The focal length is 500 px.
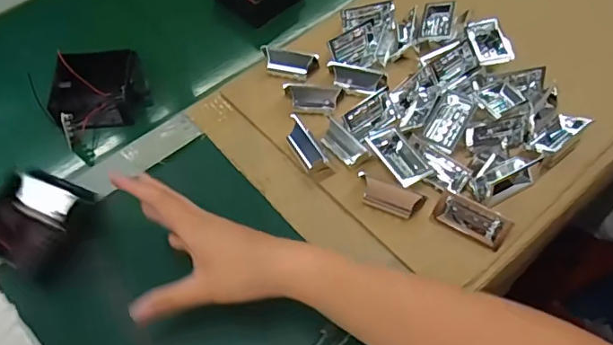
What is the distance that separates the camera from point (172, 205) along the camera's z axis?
38.2 centimetres

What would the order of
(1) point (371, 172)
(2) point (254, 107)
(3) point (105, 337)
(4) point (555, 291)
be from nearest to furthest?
(3) point (105, 337) → (1) point (371, 172) → (2) point (254, 107) → (4) point (555, 291)

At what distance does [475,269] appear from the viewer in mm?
460

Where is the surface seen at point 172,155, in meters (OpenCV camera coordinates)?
(-0.143, -0.018, 0.529)

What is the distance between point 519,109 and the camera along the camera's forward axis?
1.790ft

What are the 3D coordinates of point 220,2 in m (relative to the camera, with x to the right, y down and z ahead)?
(-0.115, -0.227, 0.666)

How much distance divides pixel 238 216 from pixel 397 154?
174 mm

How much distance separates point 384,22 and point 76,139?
38.2 cm

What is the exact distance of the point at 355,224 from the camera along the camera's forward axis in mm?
484

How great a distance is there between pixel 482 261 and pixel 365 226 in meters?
0.106

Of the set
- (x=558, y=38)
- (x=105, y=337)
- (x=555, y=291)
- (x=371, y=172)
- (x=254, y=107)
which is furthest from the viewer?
(x=555, y=291)

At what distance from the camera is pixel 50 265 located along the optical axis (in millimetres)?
450

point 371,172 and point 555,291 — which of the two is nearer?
point 371,172

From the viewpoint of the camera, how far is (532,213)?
50.3 centimetres

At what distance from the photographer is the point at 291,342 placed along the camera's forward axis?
42.2 cm

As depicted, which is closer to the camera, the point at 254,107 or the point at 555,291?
the point at 254,107

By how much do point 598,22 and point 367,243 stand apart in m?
0.451

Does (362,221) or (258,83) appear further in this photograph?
(258,83)

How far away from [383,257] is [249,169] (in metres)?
0.162

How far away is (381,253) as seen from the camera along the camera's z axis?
46.9 cm

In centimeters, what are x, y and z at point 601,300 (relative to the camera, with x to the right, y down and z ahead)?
(68.0, 29.6, 122.1)

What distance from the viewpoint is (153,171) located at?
520mm

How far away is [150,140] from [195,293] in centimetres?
22.6
